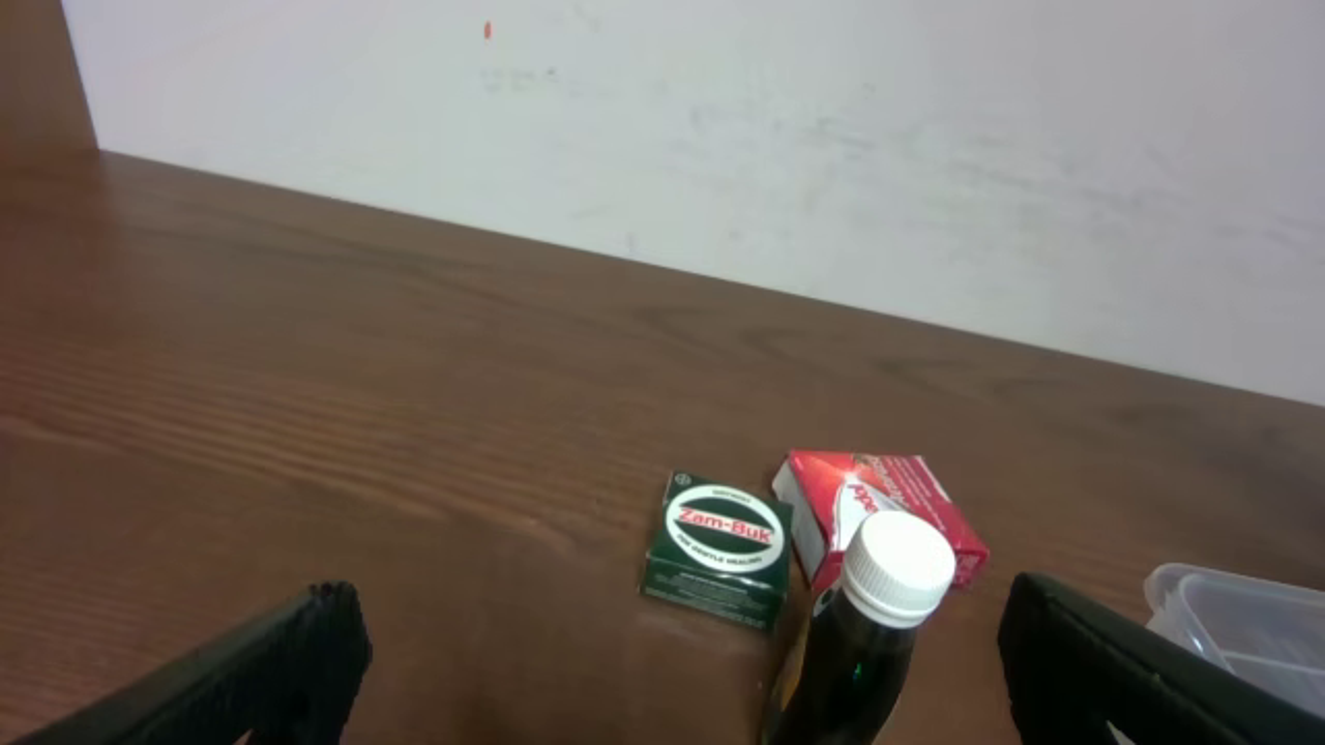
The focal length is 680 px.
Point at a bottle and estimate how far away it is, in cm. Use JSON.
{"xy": [843, 669], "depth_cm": 20.2}
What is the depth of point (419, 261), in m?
0.54
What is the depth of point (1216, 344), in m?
0.59
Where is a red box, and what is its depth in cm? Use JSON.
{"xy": [839, 485], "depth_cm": 33.5}
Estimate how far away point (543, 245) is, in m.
0.61
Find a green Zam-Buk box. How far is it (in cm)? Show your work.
Position in the image: (715, 559)
Endpoints: (658, 531), (788, 571)
Size in the image = sqrt((788 - 658)**2 + (571 - 531)**2) = 136 px
Actual size ~ 6.0 cm
Depth = focal length * actual size / size in the image = 680 * 6.0 / 136 = 30.0 cm
